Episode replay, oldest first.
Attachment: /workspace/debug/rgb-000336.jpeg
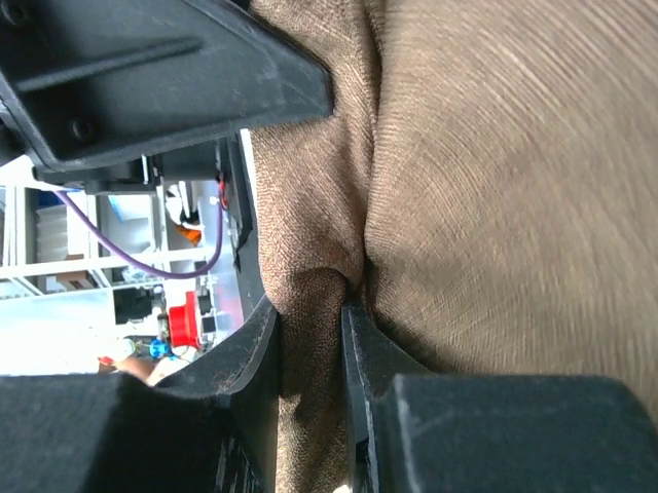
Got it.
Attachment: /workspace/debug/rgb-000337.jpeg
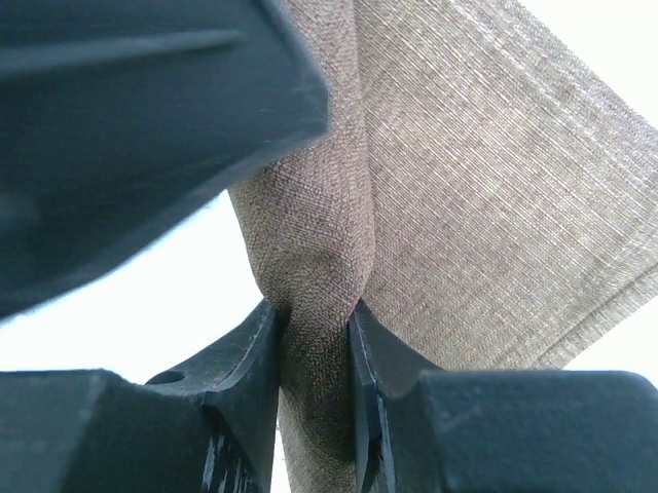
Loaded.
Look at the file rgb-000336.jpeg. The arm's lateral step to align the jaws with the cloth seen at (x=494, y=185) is 38mm right.
